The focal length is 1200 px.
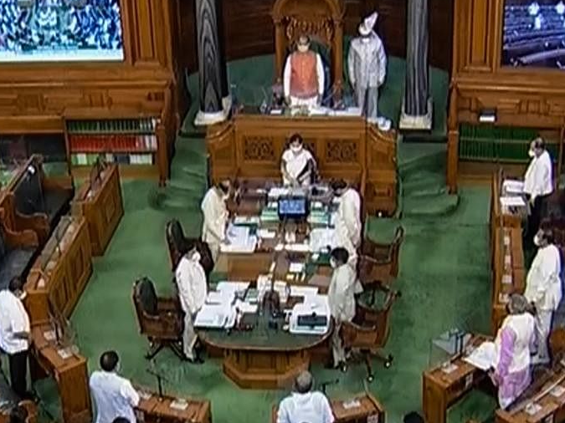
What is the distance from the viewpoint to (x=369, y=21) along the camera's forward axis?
52.3 ft

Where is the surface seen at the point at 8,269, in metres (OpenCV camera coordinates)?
(-3.11, 0.66, 13.77)

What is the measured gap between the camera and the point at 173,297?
42.7 ft

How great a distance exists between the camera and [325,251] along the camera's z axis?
43.5 ft

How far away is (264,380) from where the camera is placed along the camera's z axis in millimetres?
12034

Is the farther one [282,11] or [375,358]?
[282,11]

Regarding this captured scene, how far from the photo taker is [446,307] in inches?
531

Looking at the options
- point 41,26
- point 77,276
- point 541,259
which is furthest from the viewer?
point 41,26

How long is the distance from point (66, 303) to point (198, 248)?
1835mm

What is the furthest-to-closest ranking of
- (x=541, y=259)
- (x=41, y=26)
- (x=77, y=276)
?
1. (x=41, y=26)
2. (x=77, y=276)
3. (x=541, y=259)

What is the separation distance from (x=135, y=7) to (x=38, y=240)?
3.83 m

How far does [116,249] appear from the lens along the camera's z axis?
14852mm

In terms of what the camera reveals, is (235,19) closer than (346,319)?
No

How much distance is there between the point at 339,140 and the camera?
15.0m

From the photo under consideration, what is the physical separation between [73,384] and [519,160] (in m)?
7.28

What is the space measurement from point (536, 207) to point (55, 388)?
6.00m

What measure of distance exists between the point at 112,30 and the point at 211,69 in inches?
56.5

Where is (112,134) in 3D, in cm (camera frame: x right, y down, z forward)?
(-232, -105, 1650)

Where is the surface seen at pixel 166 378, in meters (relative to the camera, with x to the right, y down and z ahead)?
(-1.19, 1.72, 12.40)

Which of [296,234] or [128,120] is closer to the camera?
[296,234]

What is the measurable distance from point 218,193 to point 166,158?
9.53 ft

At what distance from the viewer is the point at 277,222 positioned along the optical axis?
45.4 ft

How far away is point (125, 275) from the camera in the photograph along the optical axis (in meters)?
14.3
